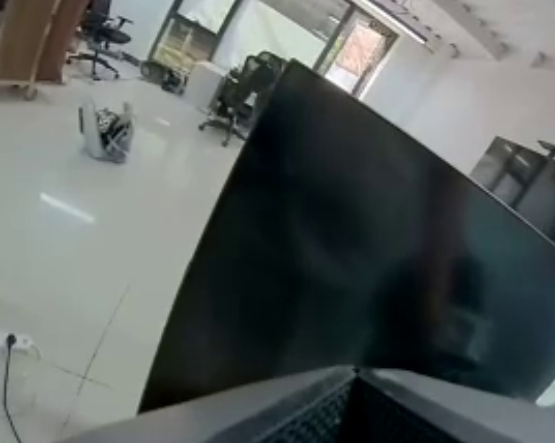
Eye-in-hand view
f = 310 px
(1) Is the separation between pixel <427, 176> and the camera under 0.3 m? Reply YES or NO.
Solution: YES
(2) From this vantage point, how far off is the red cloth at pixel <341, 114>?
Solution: red cloth not visible
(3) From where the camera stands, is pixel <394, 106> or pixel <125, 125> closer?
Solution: pixel <125, 125>
